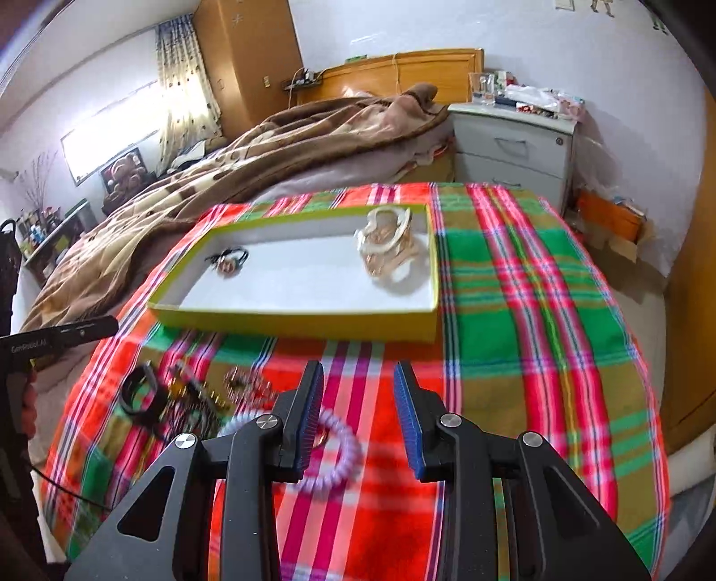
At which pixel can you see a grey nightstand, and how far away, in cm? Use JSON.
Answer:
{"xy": [510, 148], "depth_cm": 62.8}

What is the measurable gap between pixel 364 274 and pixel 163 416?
0.215 metres

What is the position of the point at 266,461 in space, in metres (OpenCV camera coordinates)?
(-0.024, 0.044, 0.063)

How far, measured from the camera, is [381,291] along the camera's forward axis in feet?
0.745

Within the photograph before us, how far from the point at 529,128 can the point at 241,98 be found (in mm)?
1865

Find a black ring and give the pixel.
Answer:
[134, 393]

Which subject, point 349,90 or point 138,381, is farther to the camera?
point 349,90

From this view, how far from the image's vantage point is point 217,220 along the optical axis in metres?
0.409

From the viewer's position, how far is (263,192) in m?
0.561

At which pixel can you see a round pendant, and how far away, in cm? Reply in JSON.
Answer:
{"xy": [227, 264], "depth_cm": 28.6}

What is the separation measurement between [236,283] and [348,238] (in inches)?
5.12

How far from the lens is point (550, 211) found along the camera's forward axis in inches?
11.17

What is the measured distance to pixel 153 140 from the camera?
5.205 ft

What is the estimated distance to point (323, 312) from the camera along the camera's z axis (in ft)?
0.580

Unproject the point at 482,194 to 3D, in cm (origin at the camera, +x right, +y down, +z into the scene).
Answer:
(17.3, -14.5, 32.9)

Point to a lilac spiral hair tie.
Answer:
(345, 452)

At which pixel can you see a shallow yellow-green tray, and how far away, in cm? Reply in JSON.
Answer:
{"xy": [295, 323], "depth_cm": 19.0}

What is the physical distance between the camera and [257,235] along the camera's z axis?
0.321m

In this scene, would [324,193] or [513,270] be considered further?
[324,193]

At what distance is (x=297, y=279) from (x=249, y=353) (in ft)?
0.281

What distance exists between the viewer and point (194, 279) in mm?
294

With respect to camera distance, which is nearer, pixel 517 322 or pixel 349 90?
pixel 517 322
